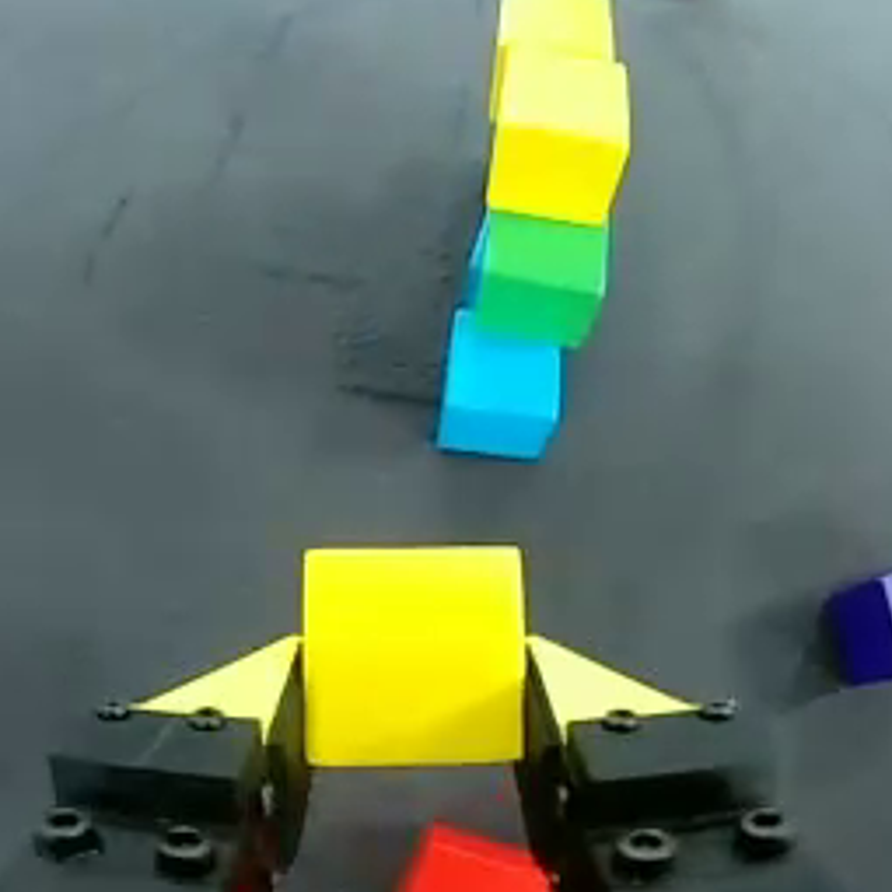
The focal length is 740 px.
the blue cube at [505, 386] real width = 3 cm
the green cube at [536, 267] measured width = 3 cm
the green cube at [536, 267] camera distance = 18 cm
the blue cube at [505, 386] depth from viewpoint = 19 cm
